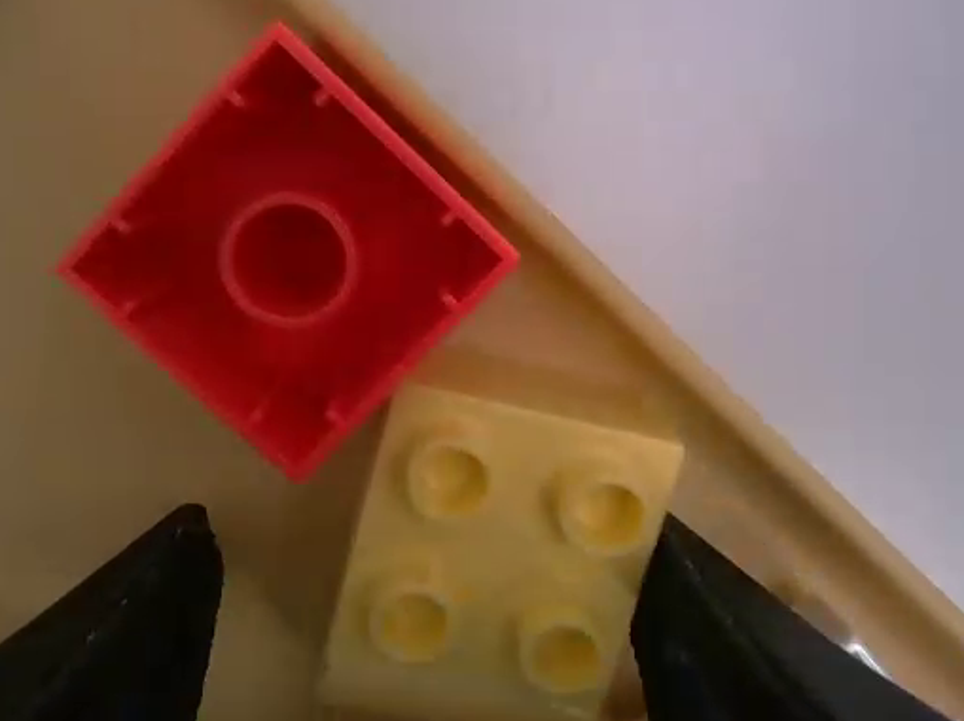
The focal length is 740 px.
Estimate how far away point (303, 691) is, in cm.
10.4
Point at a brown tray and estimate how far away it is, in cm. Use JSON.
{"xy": [21, 386], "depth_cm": 9.6}
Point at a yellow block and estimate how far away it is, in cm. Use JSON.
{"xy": [506, 557], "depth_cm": 7.5}
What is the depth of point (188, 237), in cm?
7.7
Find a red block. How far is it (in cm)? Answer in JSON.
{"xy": [288, 258], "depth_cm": 7.7}
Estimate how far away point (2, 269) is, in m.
0.093
